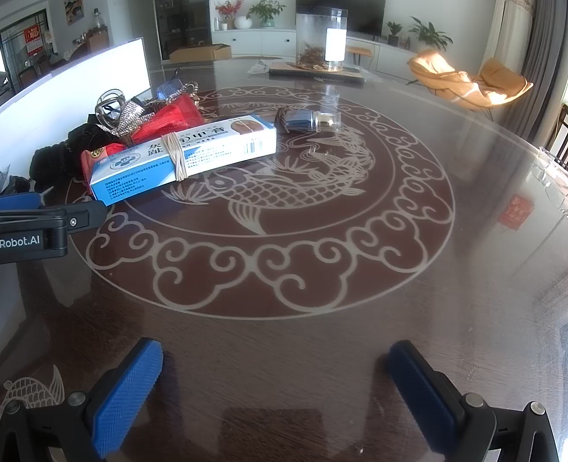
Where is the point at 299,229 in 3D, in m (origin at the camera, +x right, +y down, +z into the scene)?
(0.009, -0.001, 0.159)

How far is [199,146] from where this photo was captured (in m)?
0.18

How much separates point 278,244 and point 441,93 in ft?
6.21

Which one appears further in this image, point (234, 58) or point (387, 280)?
point (234, 58)

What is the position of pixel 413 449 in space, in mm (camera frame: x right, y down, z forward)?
(59, 92, 77)

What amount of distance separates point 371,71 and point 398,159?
8.500 feet

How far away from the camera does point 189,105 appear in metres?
0.23

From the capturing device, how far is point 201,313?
121 millimetres

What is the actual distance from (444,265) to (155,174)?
20.2 centimetres

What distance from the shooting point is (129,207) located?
6.73 inches

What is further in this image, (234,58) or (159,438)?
(234,58)

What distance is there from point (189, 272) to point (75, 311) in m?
0.08

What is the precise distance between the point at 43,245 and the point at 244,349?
0.382 ft

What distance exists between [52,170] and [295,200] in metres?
0.23

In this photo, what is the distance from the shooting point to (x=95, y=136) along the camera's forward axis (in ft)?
0.62

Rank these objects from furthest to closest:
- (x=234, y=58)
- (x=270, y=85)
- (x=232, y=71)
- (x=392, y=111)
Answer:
(x=234, y=58), (x=232, y=71), (x=270, y=85), (x=392, y=111)

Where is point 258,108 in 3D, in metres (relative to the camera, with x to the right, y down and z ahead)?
(-0.028, -0.142, 0.286)

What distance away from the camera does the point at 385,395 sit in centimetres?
9.6

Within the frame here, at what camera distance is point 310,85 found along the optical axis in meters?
0.36

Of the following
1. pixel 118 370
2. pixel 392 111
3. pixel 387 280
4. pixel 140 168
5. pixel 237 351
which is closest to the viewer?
pixel 118 370

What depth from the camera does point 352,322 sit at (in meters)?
0.12

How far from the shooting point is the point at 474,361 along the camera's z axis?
10.4 cm

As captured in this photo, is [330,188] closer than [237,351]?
No
